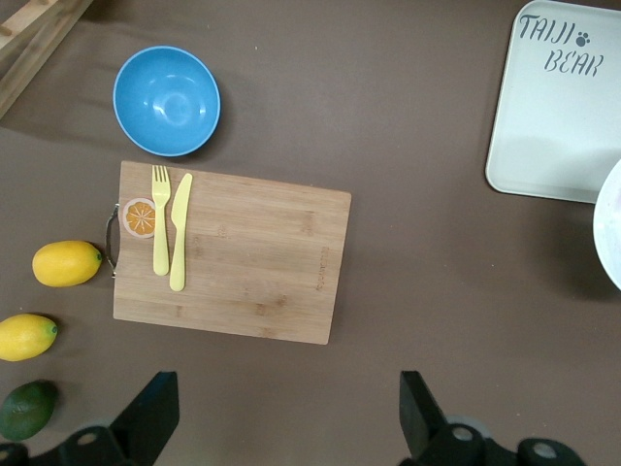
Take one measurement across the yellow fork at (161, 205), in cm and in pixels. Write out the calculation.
Physical size: about 15.7 cm
Endpoints: (161, 166), (161, 275)
Size in the image = 275 - 166 = 109 px
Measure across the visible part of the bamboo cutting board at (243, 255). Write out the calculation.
Physical size: about 32.1 cm
Endpoints: (121, 239), (339, 269)
Size in the image = sqrt((339 - 121)^2 + (269 - 239)^2) = 220 px
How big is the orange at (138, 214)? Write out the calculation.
Physical size: about 5.6 cm
Endpoints: (138, 198), (138, 237)
Size in the image = 237 - 198 = 39 px
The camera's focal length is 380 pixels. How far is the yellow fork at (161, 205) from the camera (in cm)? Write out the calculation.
Distance from the camera = focal length * physical size / size in the image = 380 * 15.7 / 109 = 54.7 cm
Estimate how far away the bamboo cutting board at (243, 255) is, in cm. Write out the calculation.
Distance from the camera = focal length * physical size / size in the image = 380 * 32.1 / 220 = 55.4 cm
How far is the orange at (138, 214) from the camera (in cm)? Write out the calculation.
Distance from the camera = focal length * physical size / size in the image = 380 * 5.6 / 39 = 54.6 cm
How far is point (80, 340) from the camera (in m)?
0.579
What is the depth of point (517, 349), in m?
0.609
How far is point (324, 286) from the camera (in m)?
0.567
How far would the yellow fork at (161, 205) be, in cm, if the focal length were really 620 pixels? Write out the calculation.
Distance from the camera = focal length * physical size / size in the image = 620 * 15.7 / 109 = 89.3 cm
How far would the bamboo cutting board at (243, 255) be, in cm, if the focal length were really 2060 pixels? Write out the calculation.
Distance from the camera = focal length * physical size / size in the image = 2060 * 32.1 / 220 = 300.6 cm
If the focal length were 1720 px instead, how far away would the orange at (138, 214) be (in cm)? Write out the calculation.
Distance from the camera = focal length * physical size / size in the image = 1720 * 5.6 / 39 = 247.0 cm
